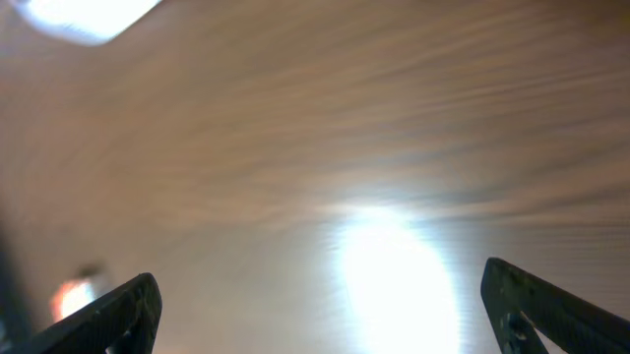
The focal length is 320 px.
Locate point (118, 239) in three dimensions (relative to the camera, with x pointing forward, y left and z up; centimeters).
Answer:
(39.9, 24.4, -8.0)

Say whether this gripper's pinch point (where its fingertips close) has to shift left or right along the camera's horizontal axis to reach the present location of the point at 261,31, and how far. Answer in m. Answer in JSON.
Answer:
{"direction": "left", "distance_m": 0.040}

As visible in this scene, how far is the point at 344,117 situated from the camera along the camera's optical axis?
0.800 ft

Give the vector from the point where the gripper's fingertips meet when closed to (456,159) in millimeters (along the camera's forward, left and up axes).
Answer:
(123, -99, 46)

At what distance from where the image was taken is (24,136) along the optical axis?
433mm

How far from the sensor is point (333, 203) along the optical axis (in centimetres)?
26.4

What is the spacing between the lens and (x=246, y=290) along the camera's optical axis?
0.327 m

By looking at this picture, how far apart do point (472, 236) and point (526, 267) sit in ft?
0.128

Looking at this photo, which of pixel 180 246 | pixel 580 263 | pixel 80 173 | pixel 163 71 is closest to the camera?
pixel 580 263

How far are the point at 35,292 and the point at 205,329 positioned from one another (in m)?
0.370

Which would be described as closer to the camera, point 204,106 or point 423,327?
point 423,327

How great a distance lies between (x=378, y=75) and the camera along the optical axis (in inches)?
8.90

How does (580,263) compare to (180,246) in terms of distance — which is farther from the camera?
(180,246)

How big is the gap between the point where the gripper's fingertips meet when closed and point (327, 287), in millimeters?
202

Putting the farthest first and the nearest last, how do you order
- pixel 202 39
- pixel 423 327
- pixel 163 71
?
pixel 163 71
pixel 202 39
pixel 423 327

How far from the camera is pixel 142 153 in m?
0.345

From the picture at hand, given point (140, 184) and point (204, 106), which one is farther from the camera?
point (140, 184)

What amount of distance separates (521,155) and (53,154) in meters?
0.519

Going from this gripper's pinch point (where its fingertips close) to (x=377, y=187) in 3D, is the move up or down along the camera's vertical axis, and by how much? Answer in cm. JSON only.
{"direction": "up", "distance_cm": 2.6}

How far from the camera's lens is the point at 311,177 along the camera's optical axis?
0.875 feet

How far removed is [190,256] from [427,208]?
256 mm

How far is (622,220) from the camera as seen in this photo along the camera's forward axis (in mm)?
188

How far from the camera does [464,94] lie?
8.16 inches

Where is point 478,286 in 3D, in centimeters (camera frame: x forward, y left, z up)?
(23.1, -12.1, -8.1)

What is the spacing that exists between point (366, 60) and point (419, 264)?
158mm

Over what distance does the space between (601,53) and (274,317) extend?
324 mm

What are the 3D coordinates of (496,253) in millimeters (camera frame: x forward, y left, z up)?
(221, -129, -54)
